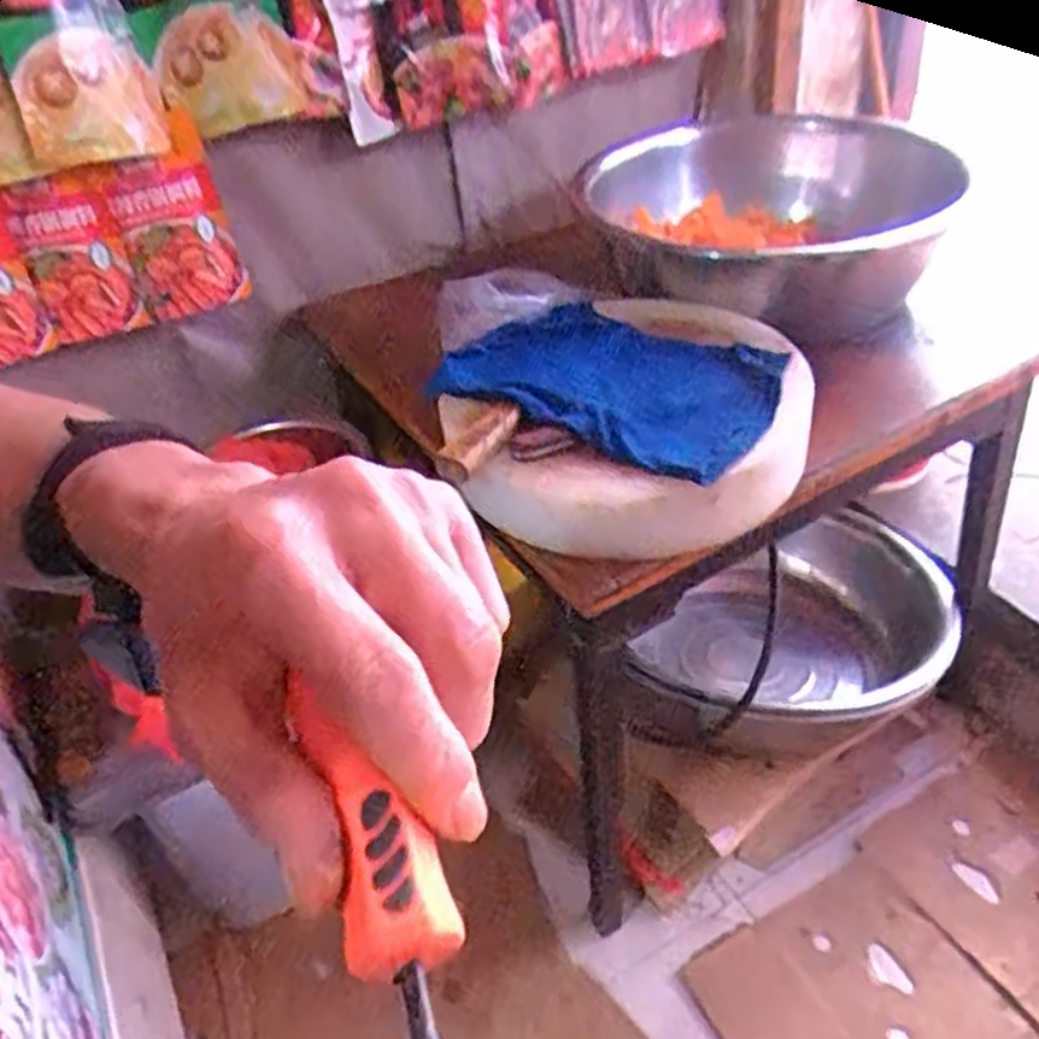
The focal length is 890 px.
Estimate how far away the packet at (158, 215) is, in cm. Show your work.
Endpoints: (166, 115), (248, 294)
Real span ≈ 29.1 cm
Span in pixels = √((248 − 166)² + (294 − 115)²) = 197 px
Distance from the camera = focal length × real span ÷ span in pixels = 890 × 29.1 ÷ 197 = 131.5 cm
